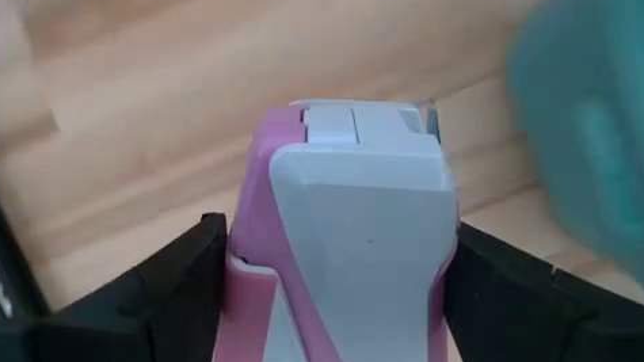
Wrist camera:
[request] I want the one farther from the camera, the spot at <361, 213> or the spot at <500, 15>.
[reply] spot at <500, 15>
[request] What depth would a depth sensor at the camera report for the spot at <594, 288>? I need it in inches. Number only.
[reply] 2.8
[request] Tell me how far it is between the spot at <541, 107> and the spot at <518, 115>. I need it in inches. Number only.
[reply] 1.4
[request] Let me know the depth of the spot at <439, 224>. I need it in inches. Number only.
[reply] 3.3
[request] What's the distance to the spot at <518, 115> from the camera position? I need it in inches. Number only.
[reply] 9.9
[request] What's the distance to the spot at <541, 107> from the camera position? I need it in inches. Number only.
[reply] 8.5
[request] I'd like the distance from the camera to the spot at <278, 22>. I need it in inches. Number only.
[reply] 9.6
